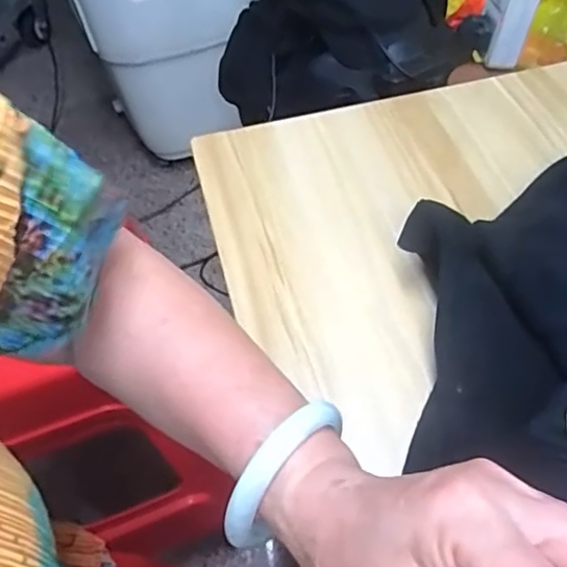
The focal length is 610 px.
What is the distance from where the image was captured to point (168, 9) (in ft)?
4.051

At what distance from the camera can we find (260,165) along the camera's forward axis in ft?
1.781

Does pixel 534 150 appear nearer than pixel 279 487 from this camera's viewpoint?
No

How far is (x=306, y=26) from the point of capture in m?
0.784

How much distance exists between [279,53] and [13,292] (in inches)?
26.29

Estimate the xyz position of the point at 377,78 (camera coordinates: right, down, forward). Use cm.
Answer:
(11.5, -24.7, 72.8)

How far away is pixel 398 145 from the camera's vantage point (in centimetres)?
54.9

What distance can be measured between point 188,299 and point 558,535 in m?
0.198

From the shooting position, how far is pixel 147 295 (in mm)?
306

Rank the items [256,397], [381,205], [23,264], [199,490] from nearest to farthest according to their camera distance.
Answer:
[23,264] → [256,397] → [381,205] → [199,490]

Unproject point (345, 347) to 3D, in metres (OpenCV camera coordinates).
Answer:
(0.044, 0.045, 0.421)

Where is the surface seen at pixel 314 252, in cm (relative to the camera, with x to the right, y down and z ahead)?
(2.5, -2.4, 47.8)

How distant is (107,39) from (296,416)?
4.044 ft

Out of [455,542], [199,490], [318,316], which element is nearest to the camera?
[455,542]

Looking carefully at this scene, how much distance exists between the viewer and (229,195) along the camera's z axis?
52.2cm

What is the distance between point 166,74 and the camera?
1320 mm

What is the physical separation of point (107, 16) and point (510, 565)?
1313 millimetres

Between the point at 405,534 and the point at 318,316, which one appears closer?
the point at 405,534

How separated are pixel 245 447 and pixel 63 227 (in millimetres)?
111

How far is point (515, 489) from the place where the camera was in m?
0.191

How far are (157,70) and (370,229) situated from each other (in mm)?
981

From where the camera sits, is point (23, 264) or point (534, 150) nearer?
point (23, 264)

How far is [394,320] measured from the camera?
42.9cm
